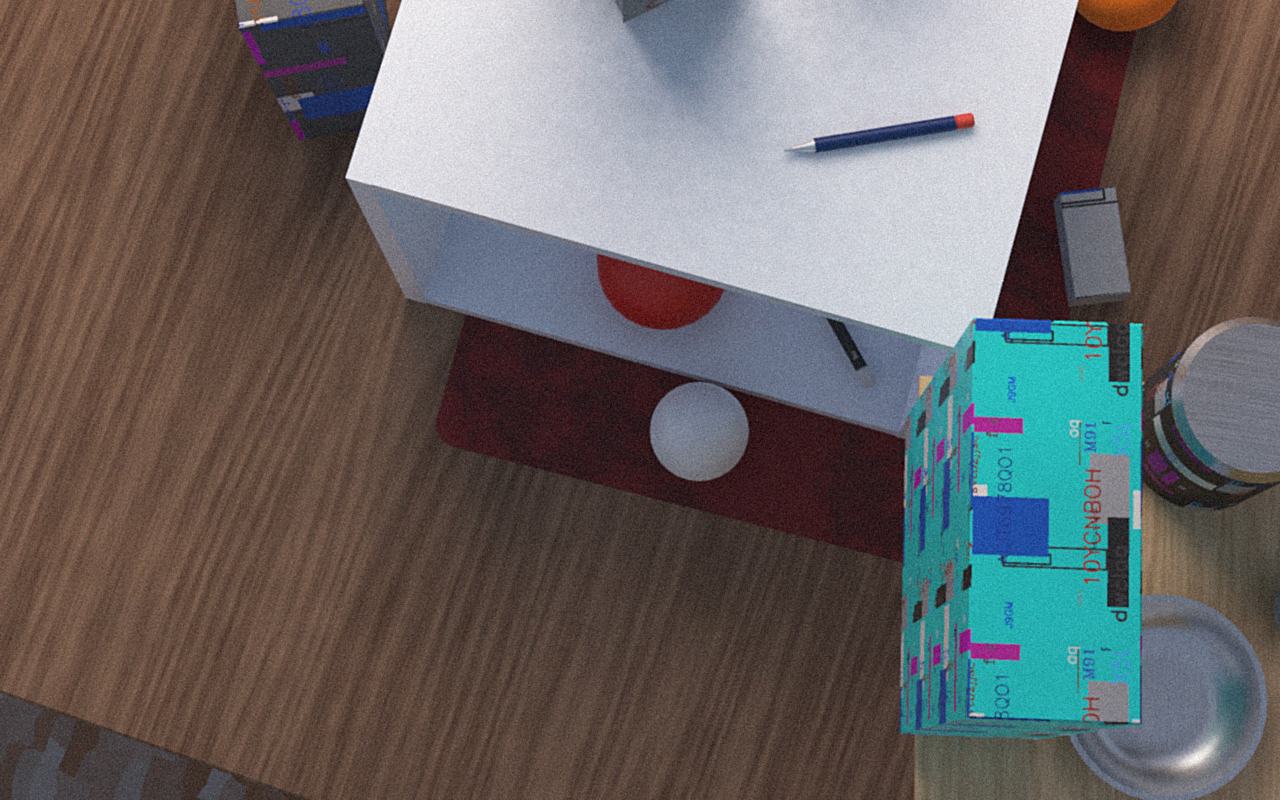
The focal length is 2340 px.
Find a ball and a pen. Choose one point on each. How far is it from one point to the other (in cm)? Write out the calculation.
Ball: pixel (699, 431), depth ≈ 135.1 cm
Pen: pixel (886, 133), depth ≈ 114.1 cm
Offset in the image plane ≈ 17.1 cm
Depth offset = 135.1 - 114.1 = 21.0 cm
Total distance = sqrt(offset in the image plane^2 + depth offset^2) = sqrt(17.1^2 + 21.0^2) = 27.1 cm
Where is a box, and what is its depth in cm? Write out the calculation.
Position in the image: (1092, 246)
Opposite edges: (1084, 190), (1100, 302)
Size in the image = sqrt((1100 - 1084)^2 + (302 - 190)^2) = 113 px
Physical size ≈ 6.9 cm
Distance from the camera = focal length * physical size / size in the image = 2340 * 6.9 / 113 = 142.9 cm
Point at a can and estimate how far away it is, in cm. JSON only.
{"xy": [1215, 417], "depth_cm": 102.1}
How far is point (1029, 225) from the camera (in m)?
1.429
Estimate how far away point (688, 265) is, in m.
1.138
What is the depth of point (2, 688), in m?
1.387
